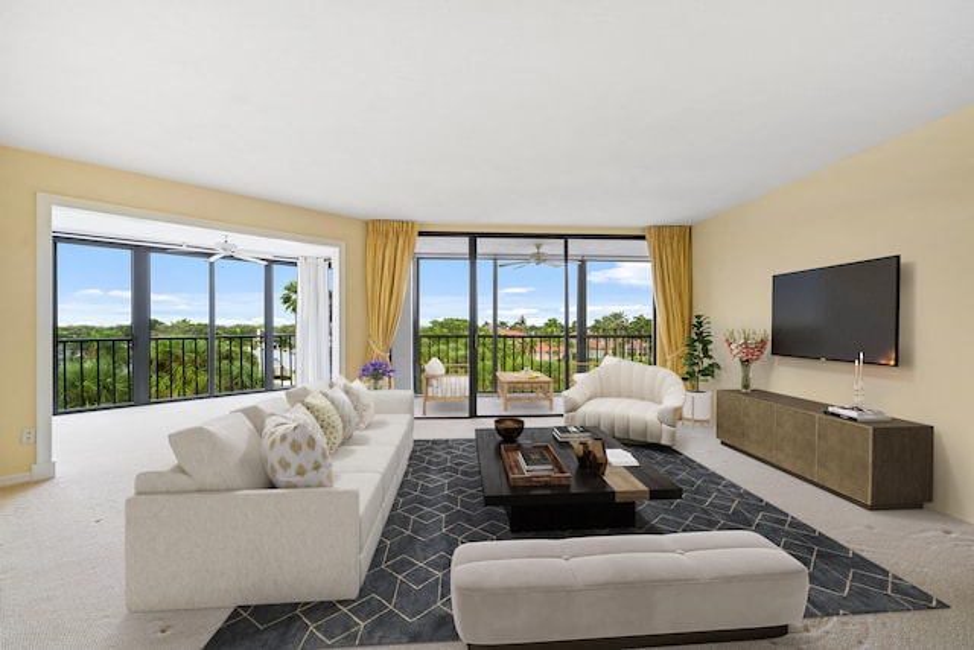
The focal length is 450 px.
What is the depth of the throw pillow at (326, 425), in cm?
291.4
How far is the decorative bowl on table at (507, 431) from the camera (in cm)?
337.6
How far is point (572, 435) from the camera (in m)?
3.619
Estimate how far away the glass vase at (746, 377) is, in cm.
441.8
